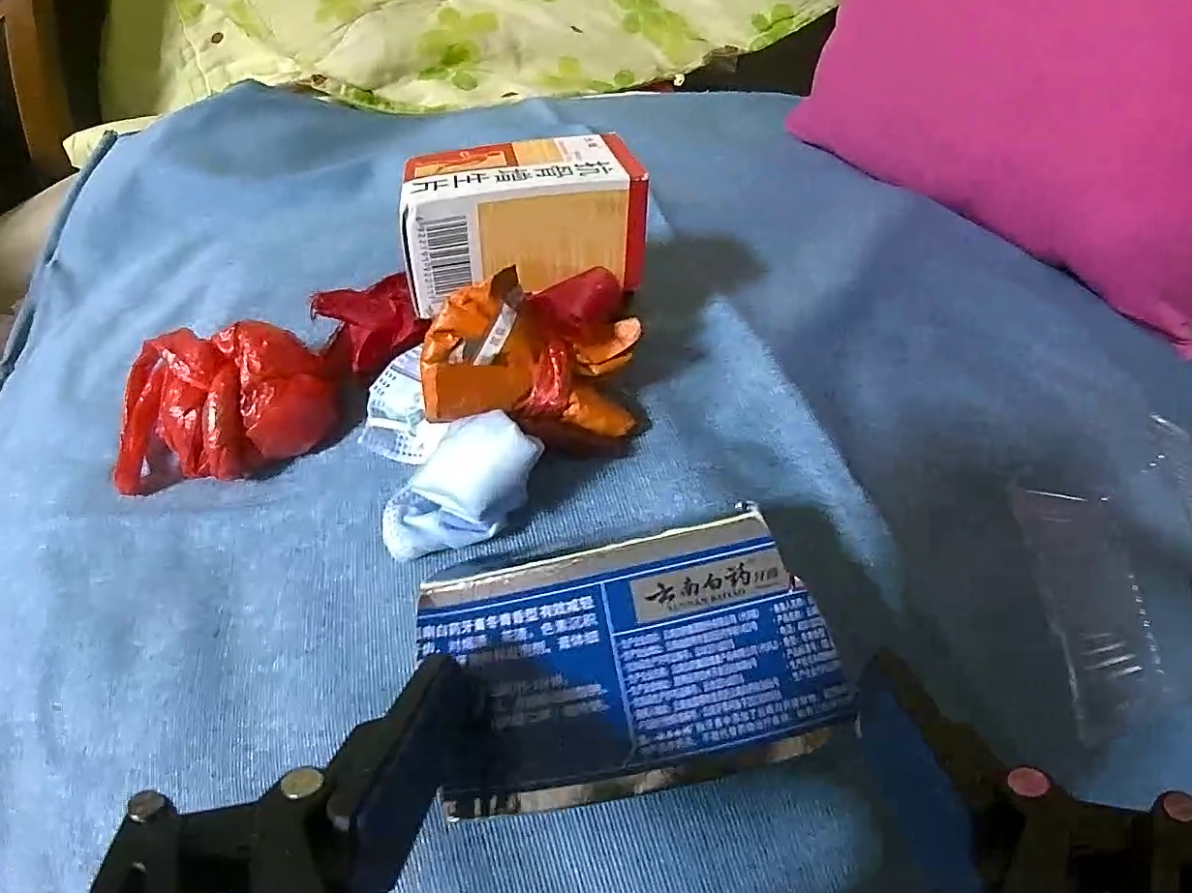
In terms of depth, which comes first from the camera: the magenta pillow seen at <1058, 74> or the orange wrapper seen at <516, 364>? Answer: Closer: the orange wrapper
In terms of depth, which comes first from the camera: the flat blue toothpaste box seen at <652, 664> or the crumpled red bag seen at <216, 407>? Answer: Closer: the flat blue toothpaste box
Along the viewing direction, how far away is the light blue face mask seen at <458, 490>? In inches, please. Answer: It's roughly 5.9 in from the lens.
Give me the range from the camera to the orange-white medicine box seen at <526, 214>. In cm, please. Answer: 16.8 cm from the camera.
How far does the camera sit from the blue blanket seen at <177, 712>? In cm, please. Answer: Its depth is about 13.0 cm.
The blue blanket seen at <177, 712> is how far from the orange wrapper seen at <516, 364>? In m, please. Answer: 0.155 m
